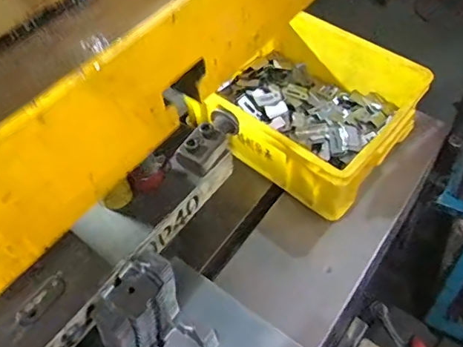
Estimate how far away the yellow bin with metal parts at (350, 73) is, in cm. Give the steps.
Opposite edges: (188, 99), (340, 219)
True span ≈ 32.2 cm
Span in the image = √((340 − 188)² + (219 − 99)²) = 194 px
Focal length ≈ 470 px
Depth = focal length × true span ÷ span in the image = 470 × 32.2 ÷ 194 = 78.0 cm
